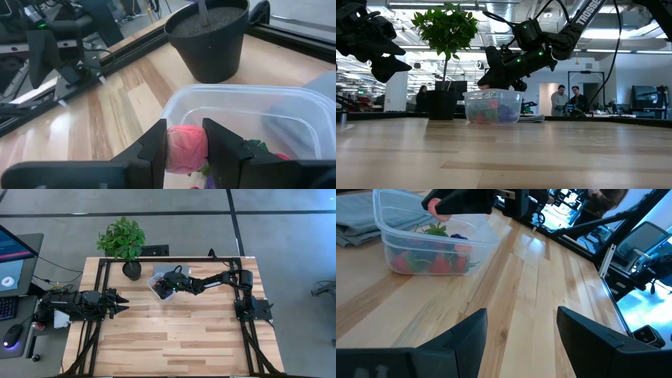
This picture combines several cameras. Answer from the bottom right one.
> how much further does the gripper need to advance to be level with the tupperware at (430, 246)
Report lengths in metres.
0.134 m
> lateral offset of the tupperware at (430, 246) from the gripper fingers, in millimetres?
Left 111 mm
